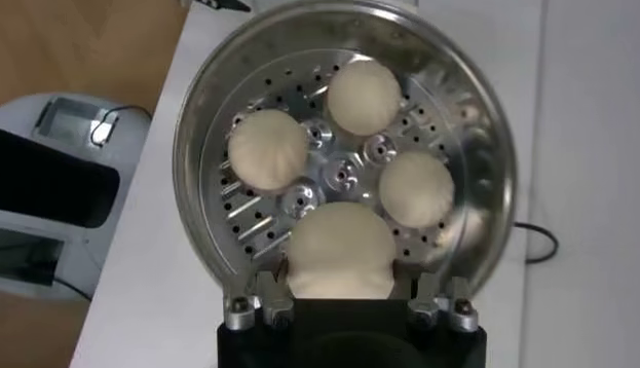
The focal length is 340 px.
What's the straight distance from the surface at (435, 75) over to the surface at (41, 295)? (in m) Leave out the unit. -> 1.077
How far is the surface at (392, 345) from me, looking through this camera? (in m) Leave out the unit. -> 0.126
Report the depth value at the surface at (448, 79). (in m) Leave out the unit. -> 0.333
